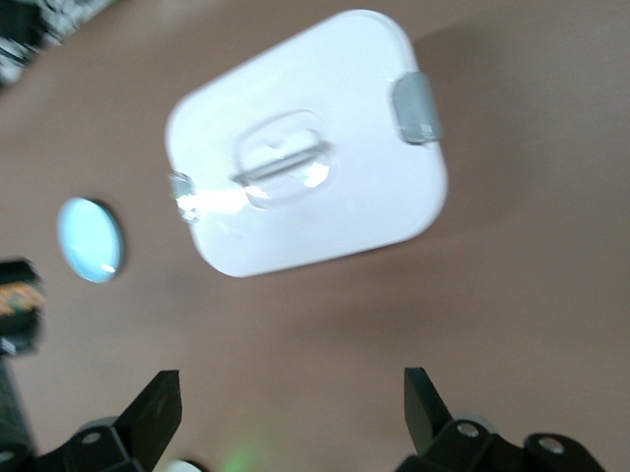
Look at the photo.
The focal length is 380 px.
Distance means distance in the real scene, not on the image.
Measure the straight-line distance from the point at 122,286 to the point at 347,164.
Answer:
~64.7 centimeters
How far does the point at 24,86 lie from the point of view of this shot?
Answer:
About 84.8 centimeters from the camera.
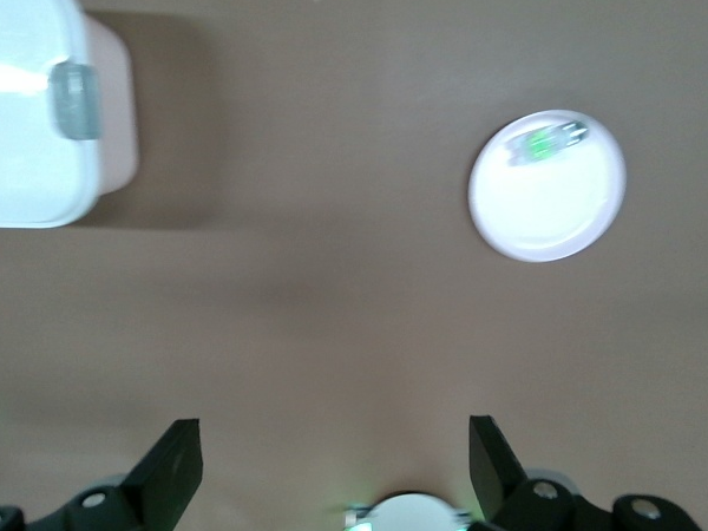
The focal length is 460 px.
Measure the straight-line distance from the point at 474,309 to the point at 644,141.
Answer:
~29.7 centimeters
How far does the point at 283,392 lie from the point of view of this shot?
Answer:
About 65.8 centimeters from the camera.
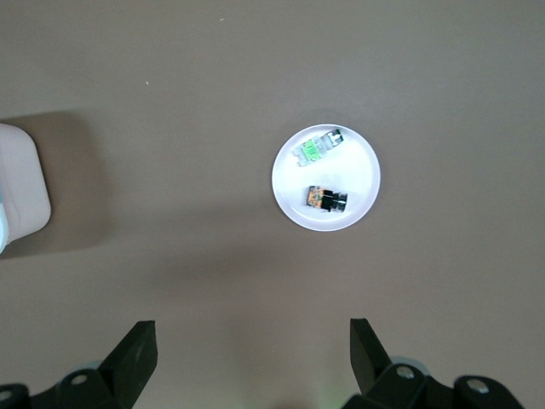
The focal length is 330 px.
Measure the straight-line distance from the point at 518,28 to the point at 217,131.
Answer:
~51.8 centimeters
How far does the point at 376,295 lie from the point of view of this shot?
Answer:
About 61.3 centimeters from the camera.
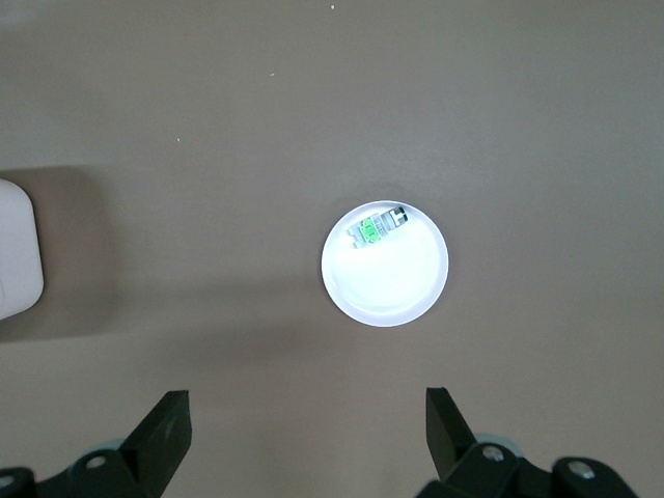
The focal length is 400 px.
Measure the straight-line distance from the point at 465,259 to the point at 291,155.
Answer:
~30.1 centimeters
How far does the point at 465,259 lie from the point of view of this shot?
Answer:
About 59.8 centimeters from the camera.
